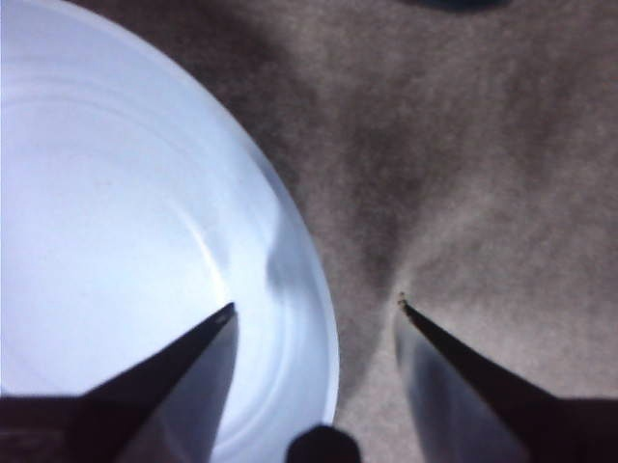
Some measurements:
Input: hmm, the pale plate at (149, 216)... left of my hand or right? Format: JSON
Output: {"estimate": "left"}
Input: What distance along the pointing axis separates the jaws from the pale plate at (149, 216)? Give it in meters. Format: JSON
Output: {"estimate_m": 0.037}
